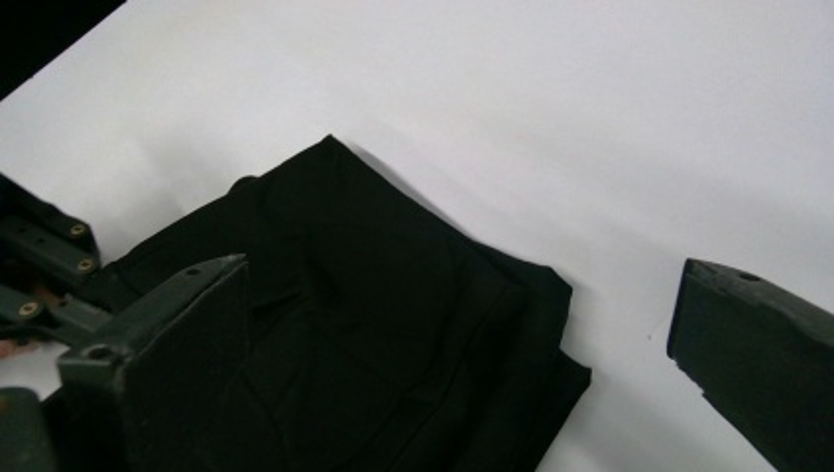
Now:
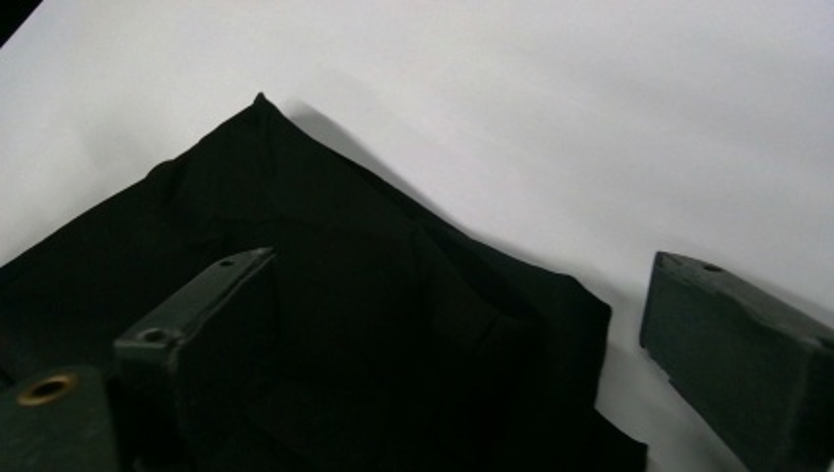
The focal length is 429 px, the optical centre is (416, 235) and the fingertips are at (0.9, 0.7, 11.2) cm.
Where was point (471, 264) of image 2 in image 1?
[488, 257]
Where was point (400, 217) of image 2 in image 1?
[436, 229]
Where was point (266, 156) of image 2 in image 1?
[336, 179]
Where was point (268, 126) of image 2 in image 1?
[339, 159]
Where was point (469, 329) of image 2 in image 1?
[484, 300]
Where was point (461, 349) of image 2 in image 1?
[478, 312]
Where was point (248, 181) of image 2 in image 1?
[321, 196]
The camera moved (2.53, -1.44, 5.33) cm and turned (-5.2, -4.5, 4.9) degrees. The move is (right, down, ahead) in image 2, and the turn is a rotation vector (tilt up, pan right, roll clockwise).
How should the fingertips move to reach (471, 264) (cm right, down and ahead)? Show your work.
Same point in image 1: (488, 257)
Lens distortion: small
Corrected for the turn = (488, 257) rotated by (5.2, 4.5, -4.9) degrees = (523, 210)
Parallax in y = 210 − 264 = -54 px
Pixels from centre = 210 − 235 = -25 px
Depth = (focal length × move down − pixels from centre × move ahead) ÷ parallax = (429 × (-1.44) − (-25) × 5.33) ÷ (-54) = (-617.76 − (-133.25)) ÷ (-54) = -484.51 ÷ (-54) = 9.0 cm
Right of the camera = (x − centre x) × depth ÷ focal length = (471 − 416) × 9.0 ÷ 429 = 1.2 cm
Down from the camera = (y − centre y) × depth ÷ focal length = (264 − 235) × 9.0 ÷ 429 = 0.6 cm
Offset = (right, down, depth) − fingertips = (1.2, 0.6, 9.0) − (0.9, 0.7, 11.2) = (0.3, -0.1, -2.2) cm
Would closing now pinch that exact spot? yes
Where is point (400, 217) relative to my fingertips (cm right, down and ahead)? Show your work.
Same point in image 1: (436, 229)
Lens distortion: small
Corrected for the turn = (436, 229) rotated by (5.2, 4.5, -4.9) degrees = (468, 187)
Parallax in x = 468 − 400 = 68 px
Pixels from centre = 468 − 416 = 52 px
Depth = (focal length × move right − pixels from centre × move ahead) ÷ parallax = (429 × 2.53 − 52 × 5.33) ÷ 68 = (1085.37 − 277.16) ÷ 68 = 808.21 ÷ 68 = 11.9 cm
Right of the camera = (x − centre x) × depth ÷ focal length = (400 − 416) × 11.9 ÷ 429 = -0.4 cm
Down from the camera = (y − centre y) × depth ÷ focal length = (217 − 235) × 11.9 ÷ 429 = -0.5 cm
Offset = (right, down, depth) − fingertips = (-0.4, -0.5, 11.9) − (0.9, 0.7, 11.2) = (-1.3, -1.2, 0.7) cm
Would closing now pinch that exact spot? maybe
